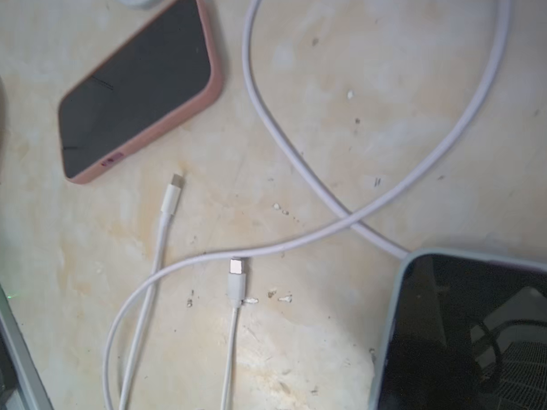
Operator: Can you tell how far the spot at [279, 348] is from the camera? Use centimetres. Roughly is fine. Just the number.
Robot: 15
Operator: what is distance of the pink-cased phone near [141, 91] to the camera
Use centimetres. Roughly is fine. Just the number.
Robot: 21
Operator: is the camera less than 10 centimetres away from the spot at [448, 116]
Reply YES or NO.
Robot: NO
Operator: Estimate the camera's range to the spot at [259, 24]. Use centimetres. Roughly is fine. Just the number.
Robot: 19
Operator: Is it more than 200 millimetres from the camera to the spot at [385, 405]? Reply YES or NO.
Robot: NO
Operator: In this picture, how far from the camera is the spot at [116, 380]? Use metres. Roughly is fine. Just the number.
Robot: 0.19
